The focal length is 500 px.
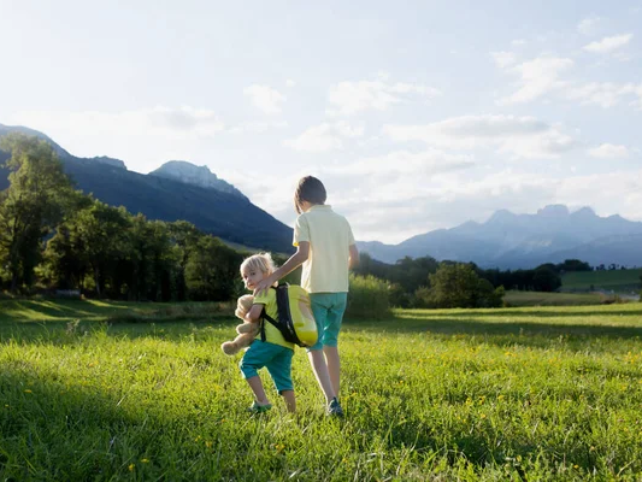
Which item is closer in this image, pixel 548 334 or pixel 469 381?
pixel 469 381

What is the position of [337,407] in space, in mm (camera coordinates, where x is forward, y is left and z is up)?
(4263, -142, -1414)

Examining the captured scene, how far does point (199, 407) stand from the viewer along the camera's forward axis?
432cm

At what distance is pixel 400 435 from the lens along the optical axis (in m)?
3.81

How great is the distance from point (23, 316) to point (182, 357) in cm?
3565

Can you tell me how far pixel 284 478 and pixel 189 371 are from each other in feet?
9.79

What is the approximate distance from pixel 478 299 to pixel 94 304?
4922 centimetres

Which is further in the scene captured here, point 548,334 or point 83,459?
point 548,334

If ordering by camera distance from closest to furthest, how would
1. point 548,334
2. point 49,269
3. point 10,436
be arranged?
point 10,436
point 548,334
point 49,269

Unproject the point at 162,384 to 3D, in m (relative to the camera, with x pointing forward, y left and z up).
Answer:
(4.95, 1.57, -1.42)

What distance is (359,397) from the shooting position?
491 centimetres

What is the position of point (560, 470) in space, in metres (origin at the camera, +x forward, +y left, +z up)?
(3.05, -1.45, -1.39)

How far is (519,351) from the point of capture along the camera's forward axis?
8992 millimetres

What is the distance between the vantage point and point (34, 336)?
9216mm

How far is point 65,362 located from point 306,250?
134 inches

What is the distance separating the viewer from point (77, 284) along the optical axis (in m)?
64.7

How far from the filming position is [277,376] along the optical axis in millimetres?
4375

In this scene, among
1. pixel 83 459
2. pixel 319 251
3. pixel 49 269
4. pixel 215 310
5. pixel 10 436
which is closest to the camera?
pixel 83 459

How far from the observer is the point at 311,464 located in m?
3.09

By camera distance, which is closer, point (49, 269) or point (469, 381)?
point (469, 381)

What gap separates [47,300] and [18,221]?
768 centimetres

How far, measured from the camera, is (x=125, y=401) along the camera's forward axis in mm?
4220

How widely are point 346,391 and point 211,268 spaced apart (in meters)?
74.9
